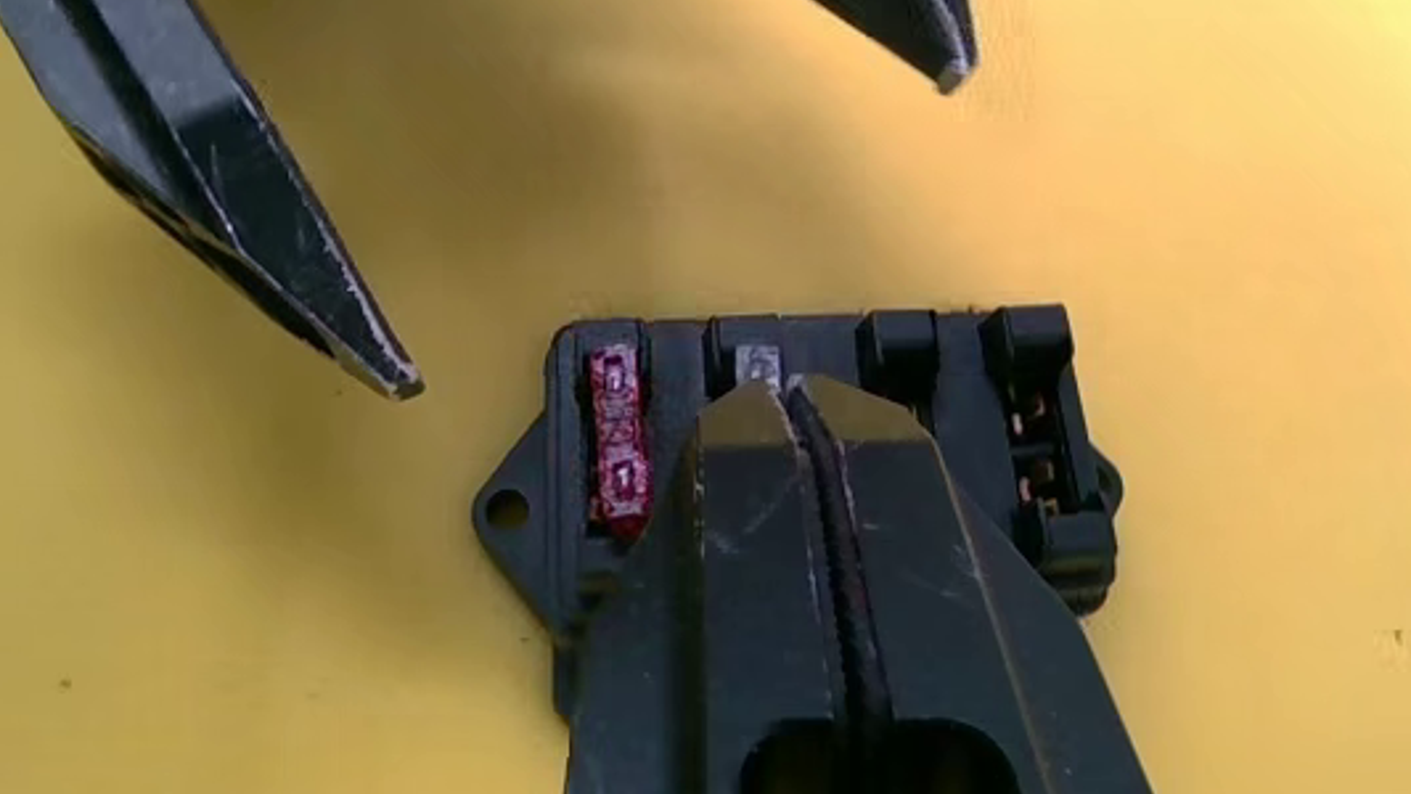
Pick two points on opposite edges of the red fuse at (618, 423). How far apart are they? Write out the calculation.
Actual size ≈ 2.4 cm
Opposite edges: (616, 345), (623, 538)
Size in pixels = sqrt((623 - 616)^2 + (538 - 345)^2) = 193 px
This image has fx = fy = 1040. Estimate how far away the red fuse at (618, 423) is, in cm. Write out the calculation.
Distance from the camera = focal length * actual size / size in pixels = 1040 * 2.4 / 193 = 12.9 cm
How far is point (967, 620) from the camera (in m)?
0.064
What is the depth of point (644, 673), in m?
0.062
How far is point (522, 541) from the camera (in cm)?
12.6
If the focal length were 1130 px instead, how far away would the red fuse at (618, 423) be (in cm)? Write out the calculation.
Distance from the camera = focal length * actual size / size in pixels = 1130 * 2.4 / 193 = 14.1 cm
